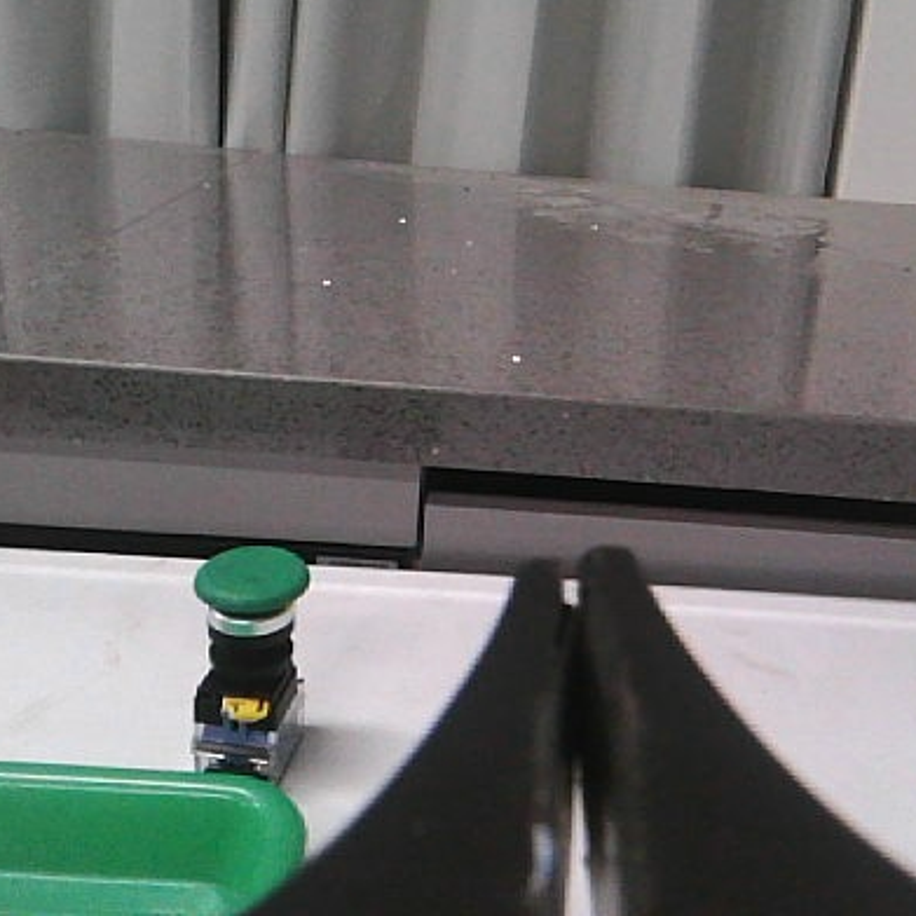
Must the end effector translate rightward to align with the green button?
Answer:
no
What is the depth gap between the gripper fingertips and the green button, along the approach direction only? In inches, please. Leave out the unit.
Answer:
9.6
